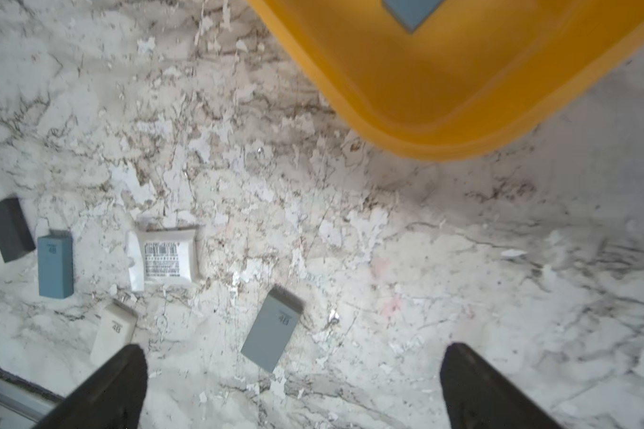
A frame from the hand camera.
[request] A guess about which side of the grey eraser near (272, 329) the white eraser near (114, 331) is on turned out correct. Which side was guessed, right or left?
1. right 2. left
[reply] 2
[request] Would nudging the white wrapper a little to the right in the camera's view make the gap between the white wrapper and the gripper larger or smaller?
1. smaller 2. larger
[reply] 1
[request] Shove the white wrapper away from the grey eraser near (272, 329): does it go left or right in this picture?
1. right 2. left
[reply] 2
